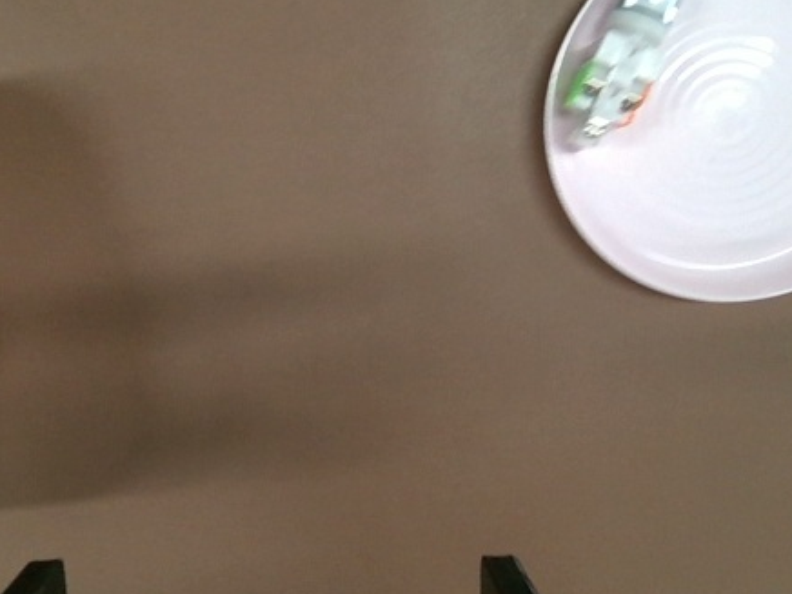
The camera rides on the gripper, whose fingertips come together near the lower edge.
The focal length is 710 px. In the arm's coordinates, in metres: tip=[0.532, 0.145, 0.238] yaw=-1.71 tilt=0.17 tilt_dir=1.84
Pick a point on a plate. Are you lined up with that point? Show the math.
Plate: at (745, 186)
Where the gripper would land: (364, 341)
Offset right in the picture ~ 0.196 m
Offset up in the picture ~ 0.086 m
Picture right, in the arm's axes = (cos(yaw), sin(yaw)) = (cos(-1.71), sin(-1.71)) = (-0.139, -0.990)
Picture up, in the arm's axes = (-sin(yaw), cos(yaw)) = (0.990, -0.139)
Move = offset right * picture right + offset up * picture up = 0.196 * (-0.139, -0.990) + 0.086 * (0.990, -0.139) = (0.058, -0.206) m
New position = tip + move = (0.532, 0.145) + (0.058, -0.206) = (0.590, -0.061) m
Distance to move = sqrt(0.058**2 + (-0.206)**2) = 0.214 m
Lined up (within 0.02 m)? 0.214 >= 0.02, so no
